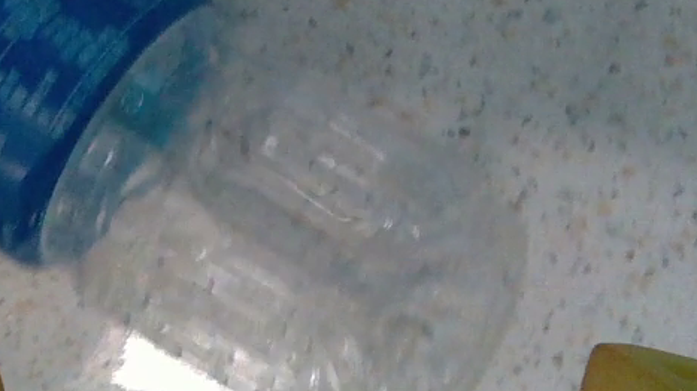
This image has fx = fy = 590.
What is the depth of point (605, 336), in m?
0.148
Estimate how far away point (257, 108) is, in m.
0.147
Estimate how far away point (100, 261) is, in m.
0.157
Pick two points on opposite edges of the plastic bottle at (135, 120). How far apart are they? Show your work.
True span: about 5.8 cm
Endpoints: (50, 262), (208, 2)
Apparent span = sqrt((208 - 50)^2 + (262 - 2)^2) = 304 px
